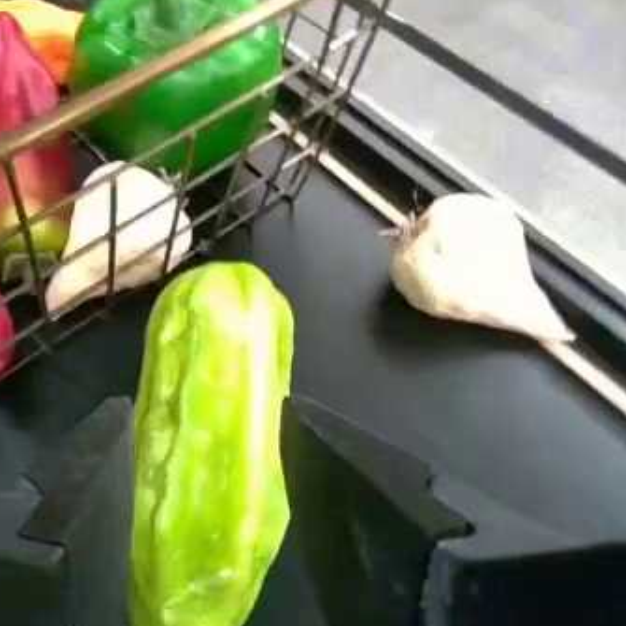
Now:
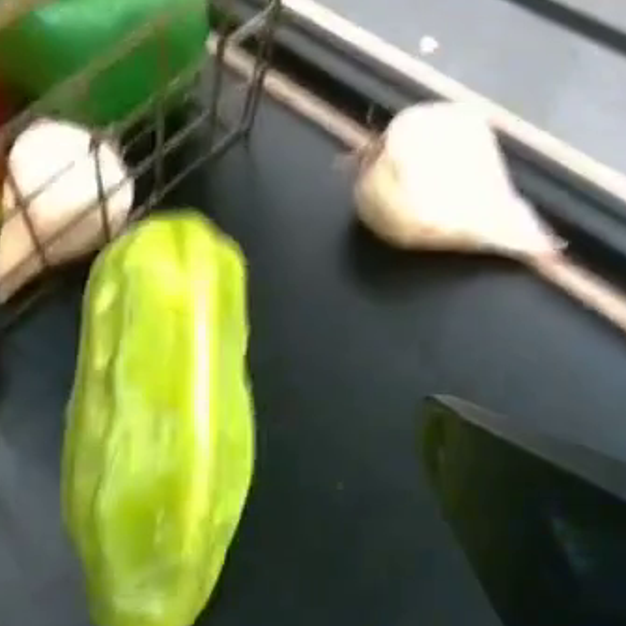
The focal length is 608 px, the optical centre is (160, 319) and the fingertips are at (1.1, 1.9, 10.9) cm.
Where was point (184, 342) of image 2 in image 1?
[245, 378]
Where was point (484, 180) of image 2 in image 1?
[512, 268]
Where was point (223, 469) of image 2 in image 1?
[272, 500]
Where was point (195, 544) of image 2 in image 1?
[243, 566]
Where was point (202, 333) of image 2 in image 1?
[261, 372]
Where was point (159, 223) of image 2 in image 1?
[222, 268]
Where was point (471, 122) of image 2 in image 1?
[506, 216]
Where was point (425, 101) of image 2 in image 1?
[466, 192]
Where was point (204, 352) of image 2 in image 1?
[261, 390]
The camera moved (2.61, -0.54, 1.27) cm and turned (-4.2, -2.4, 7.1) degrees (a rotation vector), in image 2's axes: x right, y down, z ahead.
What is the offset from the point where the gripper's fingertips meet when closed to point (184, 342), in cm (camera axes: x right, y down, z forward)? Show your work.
Same point in image 1: (245, 378)
Lens distortion: small
With the camera's turn undone = (245, 378) rotated by (4.2, 2.4, -7.1) degrees = (275, 321)
Disparity in x = 275 - 184 = 91 px
Pixels from centre = 275 - 160 = 115 px
Depth = (focal length * move right - pixels from centre * move ahead) / disparity = (608 * 2.61 - 115 * 1.27) / 91 = (1586.88 - 146.05) / 91 = 1440.83 / 91 = 15.8 cm
Right of the camera = (x - centre x) * depth / focal length = (184 - 160) * 15.8 / 608 = 0.6 cm
Down from the camera = (y - centre y) * depth / focal length = (342 - 319) * 15.8 / 608 = 0.6 cm
Offset = (right, down, depth) - fingertips = (0.6, 0.6, 15.8) - (1.1, 1.9, 10.9) = (-0.5, -1.3, 4.9) cm
Between the fingers? no
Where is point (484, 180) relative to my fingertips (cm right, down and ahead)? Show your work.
Same point in image 1: (512, 268)
Lens distortion: small
With the camera's turn undone = (512, 268) rotated by (4.2, 2.4, -7.1) degrees = (539, 174)
Disparity in x = 539 - 484 = 55 px
Pixels from centre = 539 - 160 = 379 px
Depth = (focal length * move right - pixels from centre * move ahead) / disparity = (608 * 2.61 - 379 * 1.27) / 55 = (1586.88 - 481.33) / 55 = 1105.55 / 55 = 20.1 cm
Right of the camera ≈ 10.8 cm
Down from the camera ≈ -4.7 cm
Offset = (right, down, depth) - fingertips = (10.8, -4.7, 20.1) - (1.1, 1.9, 10.9) = (9.7, -6.6, 9.2) cm
Between the fingers? no
